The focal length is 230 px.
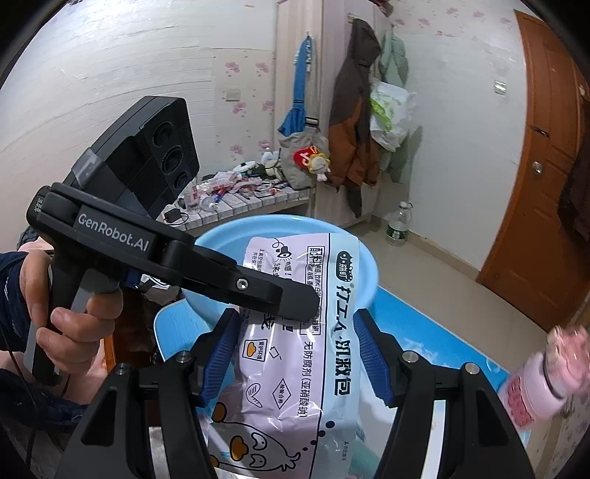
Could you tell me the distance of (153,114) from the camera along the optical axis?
0.09 metres

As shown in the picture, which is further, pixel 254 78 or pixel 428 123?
pixel 428 123

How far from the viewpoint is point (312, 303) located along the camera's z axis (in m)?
0.11

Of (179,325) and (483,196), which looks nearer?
(179,325)

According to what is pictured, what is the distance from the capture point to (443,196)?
1273 mm

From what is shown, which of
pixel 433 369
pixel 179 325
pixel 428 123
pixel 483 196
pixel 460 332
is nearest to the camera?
pixel 433 369

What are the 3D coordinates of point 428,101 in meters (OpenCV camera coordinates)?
(0.891, -1.016, 1.058)

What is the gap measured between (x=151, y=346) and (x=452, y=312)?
154.7cm

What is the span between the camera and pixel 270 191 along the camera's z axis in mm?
1115

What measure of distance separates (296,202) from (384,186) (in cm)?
84.5

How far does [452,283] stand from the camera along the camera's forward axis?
3.983 ft

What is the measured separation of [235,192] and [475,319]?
4.983 feet

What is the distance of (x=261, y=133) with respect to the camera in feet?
4.24

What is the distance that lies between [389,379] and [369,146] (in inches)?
46.45

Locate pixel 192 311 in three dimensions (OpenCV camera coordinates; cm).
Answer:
(-15.8, 9.0, 31.4)

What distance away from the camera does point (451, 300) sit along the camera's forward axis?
109.0 centimetres

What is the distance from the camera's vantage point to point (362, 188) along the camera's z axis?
147.6 cm

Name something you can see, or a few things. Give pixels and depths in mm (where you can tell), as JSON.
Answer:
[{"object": "blue scenic cloth", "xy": [424, 321], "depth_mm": 316}, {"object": "pink bottle", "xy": [542, 380]}, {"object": "snack packet", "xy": [295, 369], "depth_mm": 91}]
